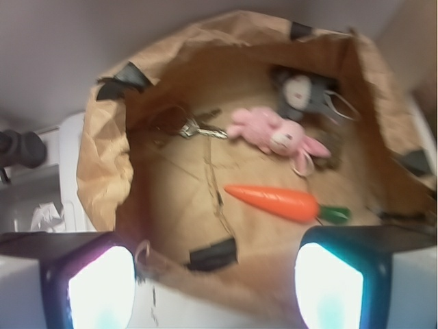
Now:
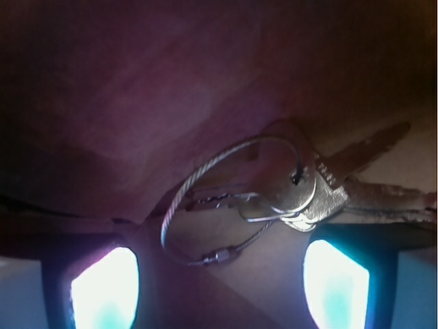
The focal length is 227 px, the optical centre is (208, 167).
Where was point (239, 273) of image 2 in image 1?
[164, 152]
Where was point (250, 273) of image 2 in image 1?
[168, 152]
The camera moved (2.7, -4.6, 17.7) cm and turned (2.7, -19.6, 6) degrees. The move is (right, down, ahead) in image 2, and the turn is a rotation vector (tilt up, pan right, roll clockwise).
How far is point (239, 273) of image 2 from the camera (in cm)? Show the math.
Same point in image 1: (164, 152)
Lens distortion: small
With the camera's turn undone = (164, 152) rotated by (-2.7, 19.6, -6) degrees = (242, 163)
Disparity in y = 163 - 273 = -110 px
Pixels from centre = 163 - 167 = -4 px
Depth = (focal length × move down - pixels from centre × move ahead) / disparity = (227 × (-4.6) - (-4) × 17.7) / (-110) = (-1044.2 - (-70.8)) / (-110) = -973.4 / (-110) = 8.8 cm
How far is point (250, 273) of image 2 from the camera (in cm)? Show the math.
Same point in image 1: (168, 152)
Lens distortion: small
With the camera's turn undone = (168, 152) rotated by (-2.7, 19.6, -6) degrees = (246, 163)
Disparity in y = 163 - 273 = -110 px
Pixels from centre = 163 - 167 = -4 px
Depth = (focal length × move down - pixels from centre × move ahead) / disparity = (227 × (-4.6) - (-4) × 17.7) / (-110) = (-1044.2 - (-70.8)) / (-110) = -973.4 / (-110) = 8.8 cm
